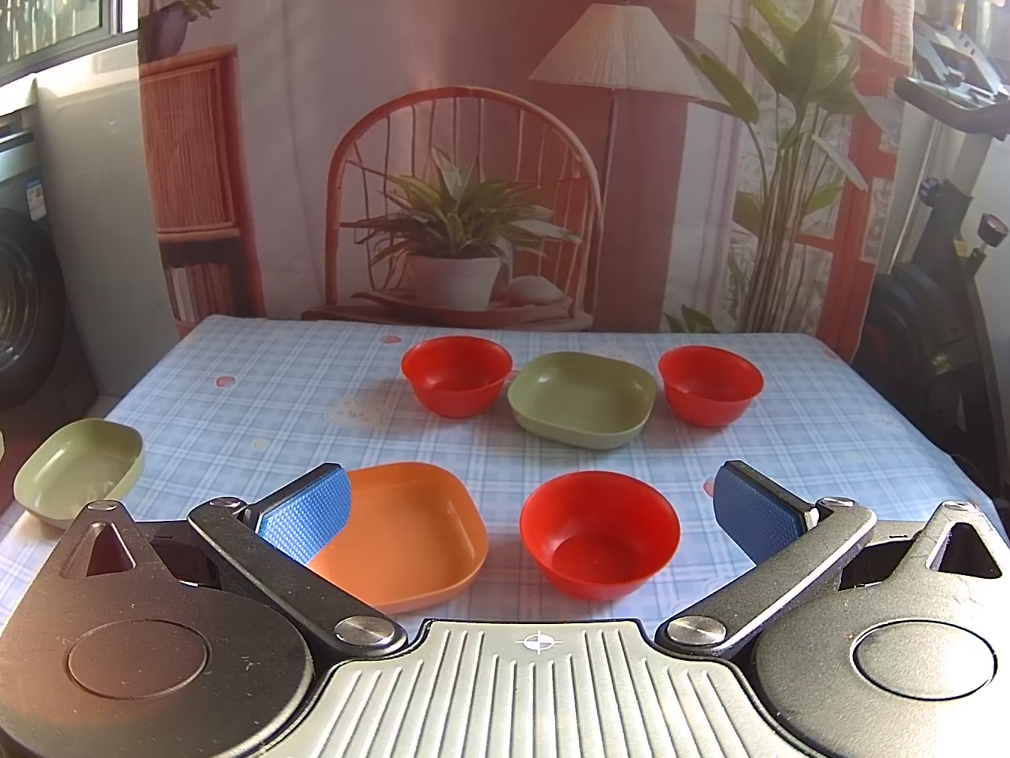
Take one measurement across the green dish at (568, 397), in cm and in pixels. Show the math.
True span: about 14.9 cm
Edges: (511, 385), (649, 413)
Span in pixels = sqrt((649 - 511)^2 + (413 - 385)^2) = 141 px
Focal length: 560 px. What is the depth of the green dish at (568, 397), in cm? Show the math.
Distance from the camera = focal length * true span / span in pixels = 560 * 14.9 / 141 = 59.2 cm
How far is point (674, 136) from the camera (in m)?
0.764
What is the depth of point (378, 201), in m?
0.795
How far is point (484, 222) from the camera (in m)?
0.816
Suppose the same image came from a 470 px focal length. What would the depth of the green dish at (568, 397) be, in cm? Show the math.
Distance from the camera = focal length * true span / span in pixels = 470 * 14.9 / 141 = 49.7 cm
